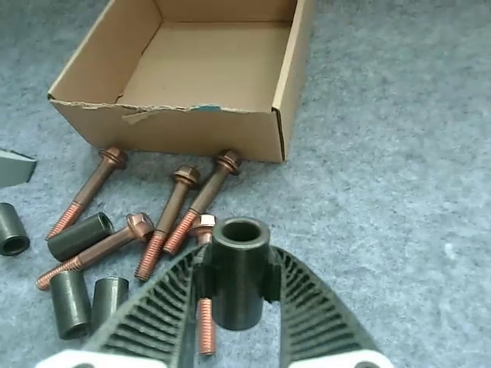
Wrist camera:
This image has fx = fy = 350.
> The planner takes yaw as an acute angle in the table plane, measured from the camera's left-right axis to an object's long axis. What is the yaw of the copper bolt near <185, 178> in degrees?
70
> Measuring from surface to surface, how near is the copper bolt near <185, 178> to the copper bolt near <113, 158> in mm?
43
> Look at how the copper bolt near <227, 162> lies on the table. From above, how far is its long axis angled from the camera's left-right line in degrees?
52
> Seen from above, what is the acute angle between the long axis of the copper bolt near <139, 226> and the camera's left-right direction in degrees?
29
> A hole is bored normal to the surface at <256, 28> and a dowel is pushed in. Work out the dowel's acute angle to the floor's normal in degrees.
1
